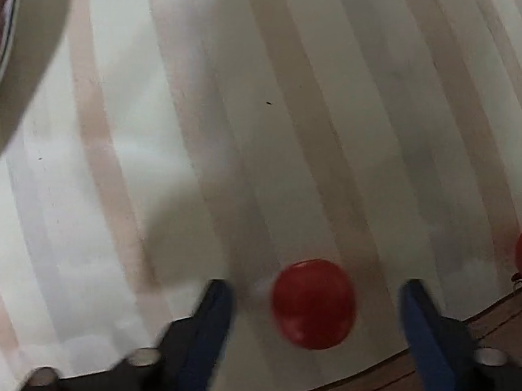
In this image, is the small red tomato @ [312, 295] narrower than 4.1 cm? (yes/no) yes
